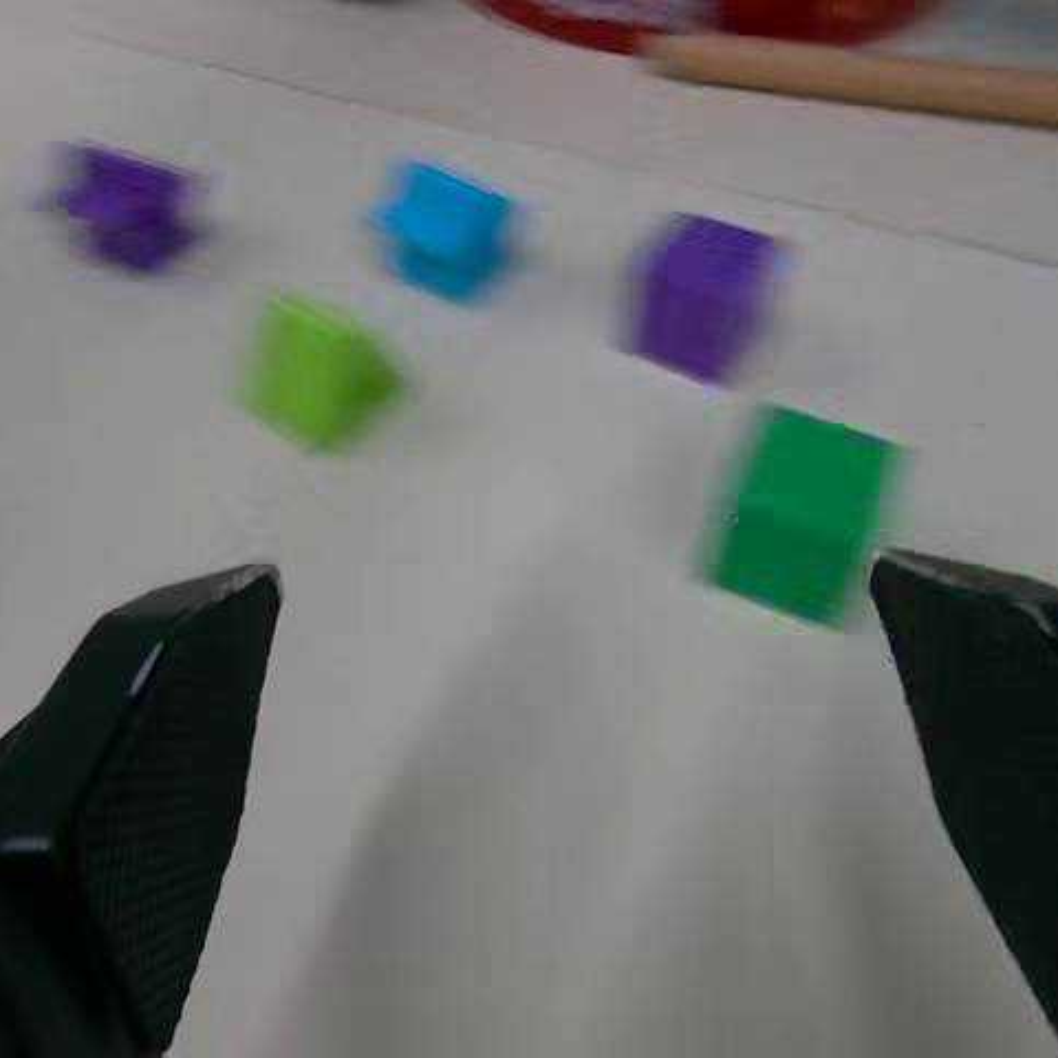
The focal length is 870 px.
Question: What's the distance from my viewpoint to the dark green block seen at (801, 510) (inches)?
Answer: 6.4

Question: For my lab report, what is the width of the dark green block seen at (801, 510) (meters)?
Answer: 0.030

